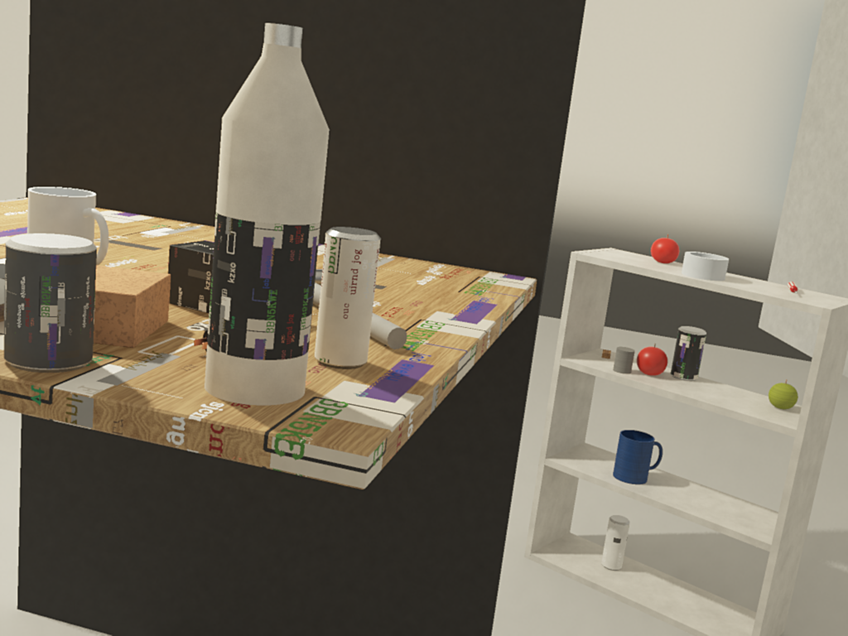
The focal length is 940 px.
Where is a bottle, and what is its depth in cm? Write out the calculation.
Position in the image: (267, 230)
Edge pixels: (256, 404), (282, 25)
Size in the image = √((282 - 256)² + (404 - 25)²) = 380 px
Real size ≈ 31.1 cm
Depth = focal length · real size / size in the image = 940 · 31.1 / 380 = 76.9 cm
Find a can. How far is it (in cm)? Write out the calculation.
Position in the image: (49, 302)
Edge pixels: (49, 372), (51, 234)
Size in the image = √((51 - 49)² + (372 - 234)²) = 138 px
Real size ≈ 11.9 cm
Depth = focal length · real size / size in the image = 940 · 11.9 / 138 = 81.1 cm
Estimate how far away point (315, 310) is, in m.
1.16
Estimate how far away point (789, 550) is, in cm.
211.9
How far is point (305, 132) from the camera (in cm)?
75.4
